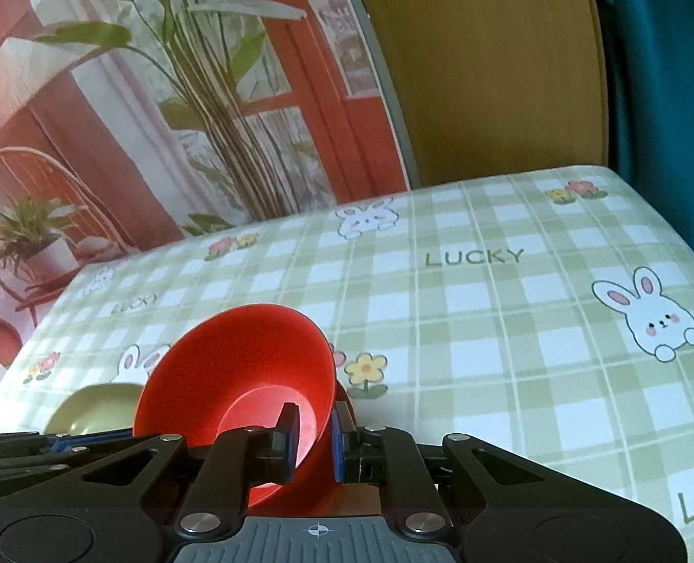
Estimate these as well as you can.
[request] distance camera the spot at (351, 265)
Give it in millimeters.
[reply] Its depth is about 392 millimeters.
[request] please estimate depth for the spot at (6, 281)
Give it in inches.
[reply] 26.2 inches, roughly.
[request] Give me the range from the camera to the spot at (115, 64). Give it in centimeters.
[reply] 41.2 centimeters.
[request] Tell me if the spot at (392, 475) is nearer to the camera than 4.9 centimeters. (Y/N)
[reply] N
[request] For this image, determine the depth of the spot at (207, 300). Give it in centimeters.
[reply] Maybe 42.1 centimeters.
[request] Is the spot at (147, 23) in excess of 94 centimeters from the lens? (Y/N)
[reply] N
